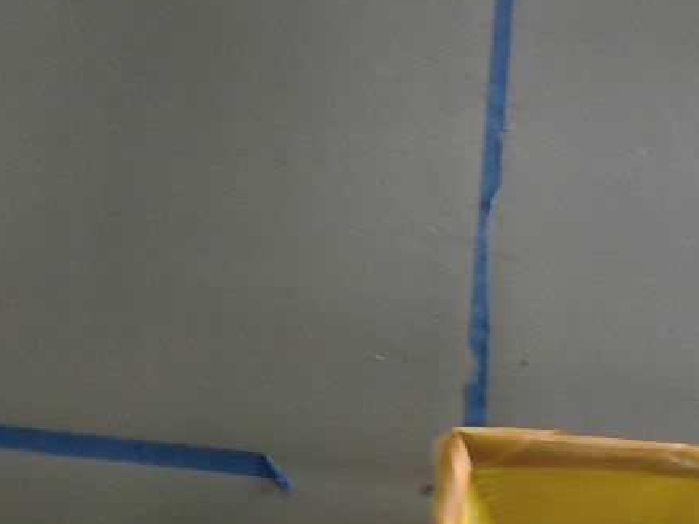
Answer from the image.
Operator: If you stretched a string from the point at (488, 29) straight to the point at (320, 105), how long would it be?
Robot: Estimated: 103 mm.
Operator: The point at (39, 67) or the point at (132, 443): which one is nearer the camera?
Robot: That's the point at (132, 443).
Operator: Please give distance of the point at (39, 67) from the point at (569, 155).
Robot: That's roughly 278 mm.
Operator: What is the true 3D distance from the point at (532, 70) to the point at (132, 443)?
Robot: 272 mm
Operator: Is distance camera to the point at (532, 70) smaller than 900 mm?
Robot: yes
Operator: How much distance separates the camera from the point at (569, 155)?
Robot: Maybe 374 mm.
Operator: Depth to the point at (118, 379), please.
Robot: Approximately 336 mm.
